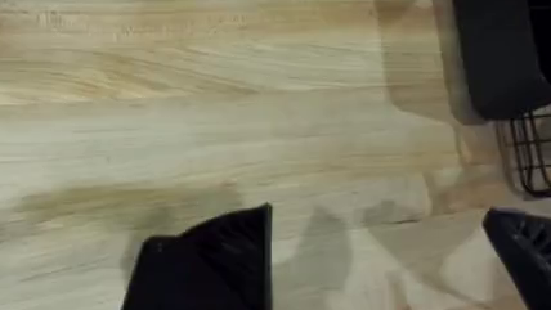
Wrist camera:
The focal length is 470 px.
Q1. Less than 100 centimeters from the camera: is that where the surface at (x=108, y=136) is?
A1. Yes.

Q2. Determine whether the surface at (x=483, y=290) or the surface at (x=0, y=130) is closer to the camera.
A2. The surface at (x=0, y=130).

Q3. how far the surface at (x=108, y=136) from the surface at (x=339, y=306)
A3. Approx. 25 centimeters.

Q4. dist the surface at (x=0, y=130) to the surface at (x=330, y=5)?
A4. Approx. 32 centimeters.

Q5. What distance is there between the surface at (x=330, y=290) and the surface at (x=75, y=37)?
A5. Approx. 31 centimeters.

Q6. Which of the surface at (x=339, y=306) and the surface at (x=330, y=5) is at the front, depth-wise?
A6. The surface at (x=339, y=306).

